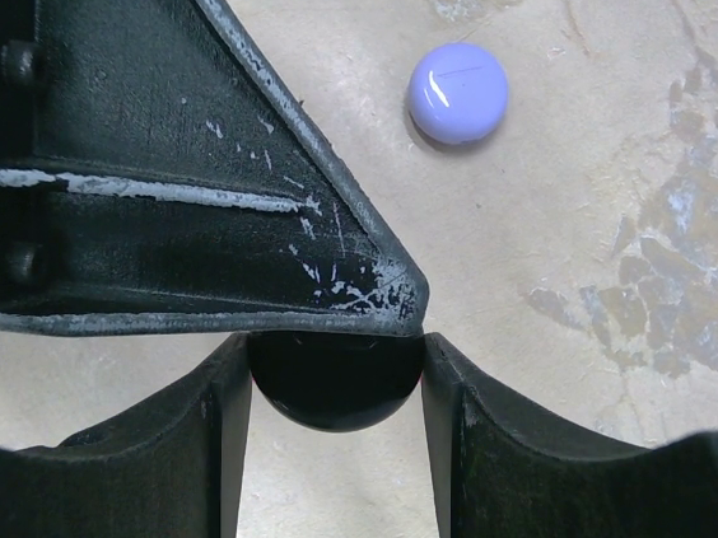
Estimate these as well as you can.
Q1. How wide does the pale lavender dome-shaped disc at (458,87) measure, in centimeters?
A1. 4.8

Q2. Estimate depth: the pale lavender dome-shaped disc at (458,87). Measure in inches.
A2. 9.5

